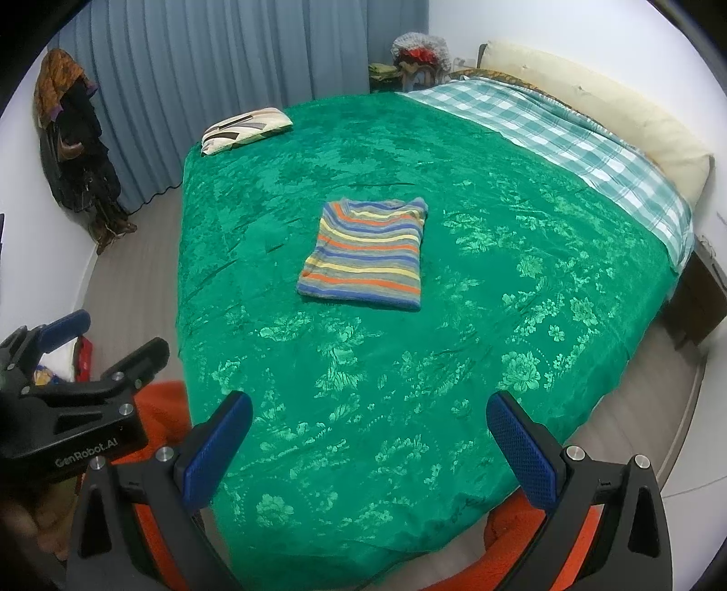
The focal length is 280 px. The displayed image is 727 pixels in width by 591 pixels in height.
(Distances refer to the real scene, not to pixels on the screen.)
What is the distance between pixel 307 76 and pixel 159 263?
1.700 metres

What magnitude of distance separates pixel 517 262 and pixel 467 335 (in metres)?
0.194

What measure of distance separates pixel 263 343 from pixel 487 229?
0.449 meters

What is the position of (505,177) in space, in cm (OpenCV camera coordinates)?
(38.6, -36.7, 63.6)

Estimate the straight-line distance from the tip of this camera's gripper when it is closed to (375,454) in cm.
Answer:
19.7

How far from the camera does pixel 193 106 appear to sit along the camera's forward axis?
137.5 centimetres

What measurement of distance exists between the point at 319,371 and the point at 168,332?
0.962 m

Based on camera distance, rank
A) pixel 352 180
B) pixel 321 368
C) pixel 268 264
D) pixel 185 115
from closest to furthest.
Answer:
pixel 321 368
pixel 268 264
pixel 352 180
pixel 185 115

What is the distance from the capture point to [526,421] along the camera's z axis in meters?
0.090

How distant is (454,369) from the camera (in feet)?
1.095

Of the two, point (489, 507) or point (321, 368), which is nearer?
point (489, 507)

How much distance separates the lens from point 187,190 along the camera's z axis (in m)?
0.685

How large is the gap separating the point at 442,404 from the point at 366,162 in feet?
2.085

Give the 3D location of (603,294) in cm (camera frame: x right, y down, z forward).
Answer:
(44.0, -2.9, 37.5)

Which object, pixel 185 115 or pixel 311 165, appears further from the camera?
pixel 185 115

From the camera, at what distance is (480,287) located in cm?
41.0

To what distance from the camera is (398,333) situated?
1.222ft

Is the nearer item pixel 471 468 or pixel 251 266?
pixel 471 468

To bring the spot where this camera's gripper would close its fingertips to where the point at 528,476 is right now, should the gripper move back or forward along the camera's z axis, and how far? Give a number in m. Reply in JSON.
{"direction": "back", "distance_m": 0.054}

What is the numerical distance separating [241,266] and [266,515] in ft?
1.314

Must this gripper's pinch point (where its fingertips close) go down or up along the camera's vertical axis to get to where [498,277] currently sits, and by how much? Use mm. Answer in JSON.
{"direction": "up", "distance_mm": 90}

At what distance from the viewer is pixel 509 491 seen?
0.241 m

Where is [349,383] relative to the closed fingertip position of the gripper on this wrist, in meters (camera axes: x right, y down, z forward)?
(-0.022, 0.053, 0.203)

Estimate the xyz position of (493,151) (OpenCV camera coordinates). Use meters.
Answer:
(0.432, -0.537, 0.758)

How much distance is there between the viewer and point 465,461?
0.263m

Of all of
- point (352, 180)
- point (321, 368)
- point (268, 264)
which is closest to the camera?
point (321, 368)

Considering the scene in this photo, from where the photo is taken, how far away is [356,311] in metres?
0.394
